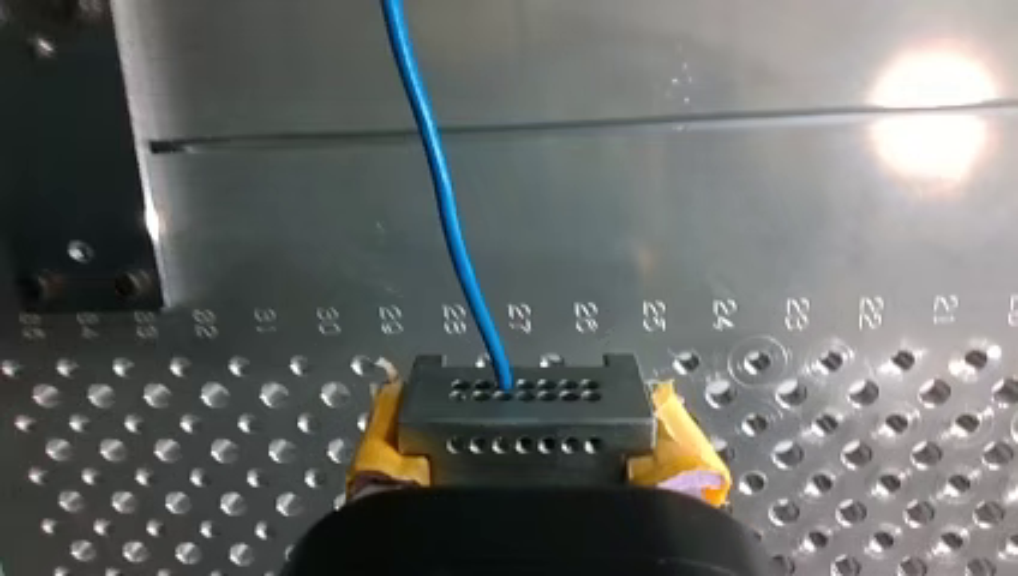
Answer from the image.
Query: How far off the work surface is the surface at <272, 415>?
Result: approx. 0.0 cm
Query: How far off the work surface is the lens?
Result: approx. 20.7 cm
